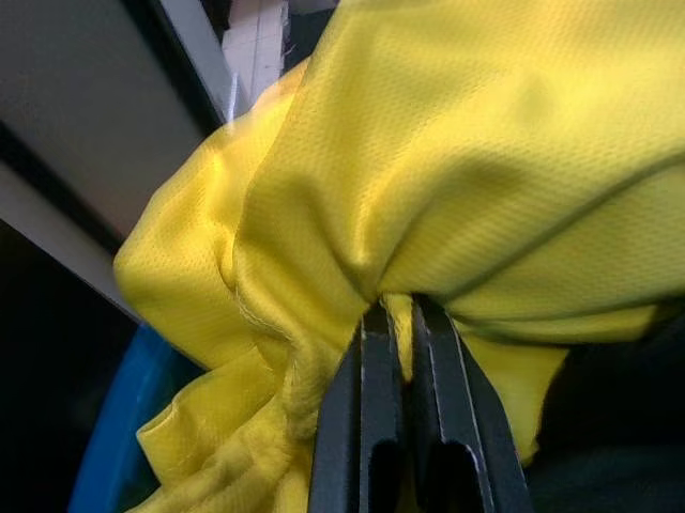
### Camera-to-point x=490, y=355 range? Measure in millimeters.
108

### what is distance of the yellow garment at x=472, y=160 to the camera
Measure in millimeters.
76

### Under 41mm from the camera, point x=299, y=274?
no

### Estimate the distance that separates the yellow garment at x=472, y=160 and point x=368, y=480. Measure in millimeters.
54

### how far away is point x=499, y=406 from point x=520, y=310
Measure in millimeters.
28

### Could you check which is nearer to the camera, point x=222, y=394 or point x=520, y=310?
point x=520, y=310

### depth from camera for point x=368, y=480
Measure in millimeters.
62

